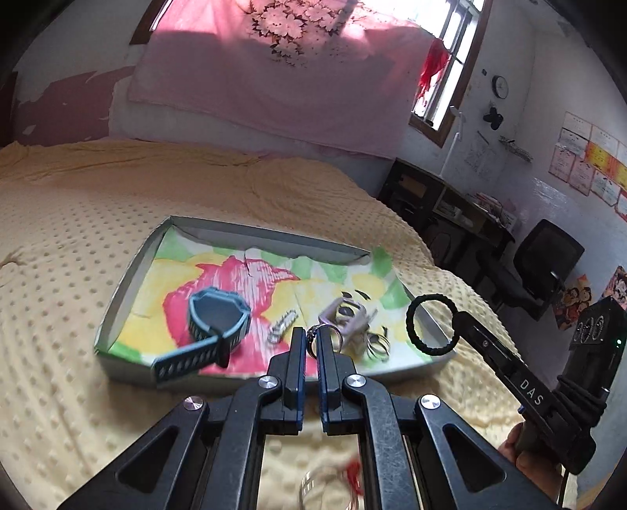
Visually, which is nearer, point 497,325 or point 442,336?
point 442,336

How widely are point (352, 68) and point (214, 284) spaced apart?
1139 mm

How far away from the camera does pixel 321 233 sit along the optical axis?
56.6 centimetres

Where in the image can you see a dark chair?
(545, 255)

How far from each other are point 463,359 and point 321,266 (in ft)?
0.855

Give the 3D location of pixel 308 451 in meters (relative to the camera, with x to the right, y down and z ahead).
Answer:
(-0.001, 0.127, 0.139)

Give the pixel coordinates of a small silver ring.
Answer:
(310,339)

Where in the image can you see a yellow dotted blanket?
[78, 243]

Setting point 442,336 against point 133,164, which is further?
point 133,164

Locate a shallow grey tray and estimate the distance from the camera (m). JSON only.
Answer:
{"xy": [251, 232], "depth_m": 0.353}

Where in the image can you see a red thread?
(354, 476)

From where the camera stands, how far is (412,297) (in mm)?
327

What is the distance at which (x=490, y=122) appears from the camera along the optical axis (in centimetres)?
110.7

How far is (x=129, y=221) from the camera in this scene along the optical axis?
286 mm

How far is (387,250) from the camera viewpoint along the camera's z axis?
1.969ft

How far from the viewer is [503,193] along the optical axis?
4.598ft

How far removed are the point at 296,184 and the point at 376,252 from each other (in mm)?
453

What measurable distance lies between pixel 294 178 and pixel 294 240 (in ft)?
1.601

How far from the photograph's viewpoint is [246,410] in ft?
0.203

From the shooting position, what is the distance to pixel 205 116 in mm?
792

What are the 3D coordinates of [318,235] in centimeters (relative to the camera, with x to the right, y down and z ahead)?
(1.8, -8.7, 55.6)

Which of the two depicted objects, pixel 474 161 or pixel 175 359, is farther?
pixel 474 161

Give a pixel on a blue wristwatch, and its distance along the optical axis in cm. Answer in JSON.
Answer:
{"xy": [216, 319], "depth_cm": 18.8}
